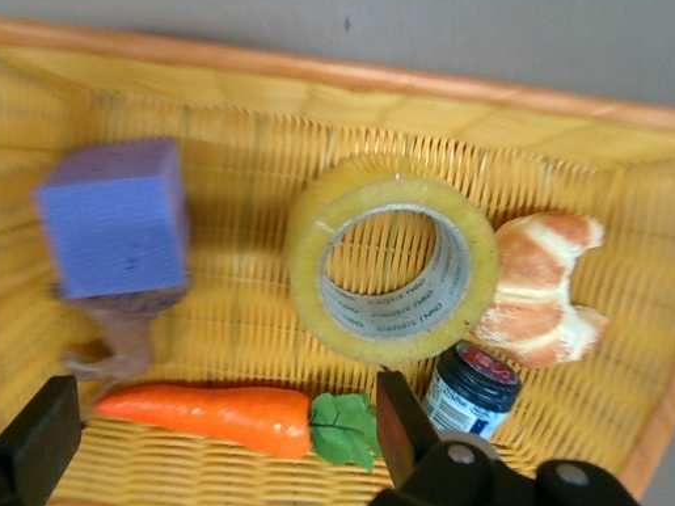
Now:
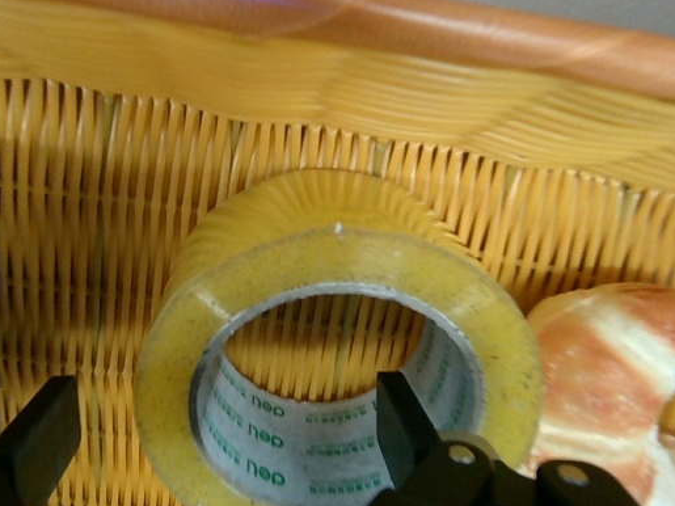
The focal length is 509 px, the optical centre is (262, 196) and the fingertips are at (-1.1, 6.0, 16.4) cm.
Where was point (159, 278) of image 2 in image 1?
[281, 220]
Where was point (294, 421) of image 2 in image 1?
[361, 303]
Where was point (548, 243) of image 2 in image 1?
[504, 193]
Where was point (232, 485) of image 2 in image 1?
[338, 322]
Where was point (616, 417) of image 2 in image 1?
[539, 278]
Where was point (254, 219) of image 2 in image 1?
[344, 179]
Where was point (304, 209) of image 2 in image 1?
[370, 172]
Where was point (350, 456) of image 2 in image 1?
[397, 316]
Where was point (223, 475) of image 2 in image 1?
[334, 316]
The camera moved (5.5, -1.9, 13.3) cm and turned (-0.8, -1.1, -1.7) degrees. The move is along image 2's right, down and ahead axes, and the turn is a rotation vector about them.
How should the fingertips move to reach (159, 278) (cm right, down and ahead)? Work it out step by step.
Match in image 1: (281, 220)
Lens distortion: small
Without the rotation = (281, 220) rotated by (0.8, 1.1, 1.7) degrees = (290, 214)
Shift in x = 290 − 159 = 131 px
Pixels from centre = 290 − 262 = 28 px
Depth = (focal length × move right − pixels from centre × move ahead) / shift = (509 × 5.5 − 28 × 13.3) / 131 = (2799.5 − 372.4) / 131 = 2427.1 / 131 = 18.5 cm
Right of the camera = (x − centre x) × depth / focal length = (159 − 262) × 18.5 / 509 = -3.7 cm
Down from the camera = (y − centre y) × depth / focal length = (278 − 196) × 18.5 / 509 = 3.0 cm
From the fingertips = (right, down, depth) − fingertips = (-3.7, 3.0, 18.5) − (-1.1, 6.0, 16.4) = (-2.6, -3.0, 2.1) cm
Between the fingers? no
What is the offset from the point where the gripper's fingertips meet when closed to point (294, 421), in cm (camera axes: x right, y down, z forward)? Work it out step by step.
Match in image 1: (361, 303)
Lens distortion: small
Without the rotation = (361, 303) rotated by (0.8, 1.1, 1.7) degrees = (368, 299)
Shift in y = 299 − 421 = -122 px
Pixels from centre = 299 − 196 = 103 px
Depth = (focal length × move down − pixels from centre × move ahead) / shift = (509 × (-1.9) − 103 × 13.3) / (-122) = (-967.1 − 1369.9) / (-122) = -2337 / (-122) = 19.2 cm
Right of the camera = (x − centre x) × depth / focal length = (294 − 262) × 19.2 / 509 = 1.2 cm
Down from the camera = (y − centre y) × depth / focal length = (421 − 196) × 19.2 / 509 = 8.5 cm
From the fingertips = (right, down, depth) − fingertips = (1.2, 8.5, 19.2) − (-1.1, 6.0, 16.4) = (2.3, 2.5, 2.8) cm
Between the fingers? no
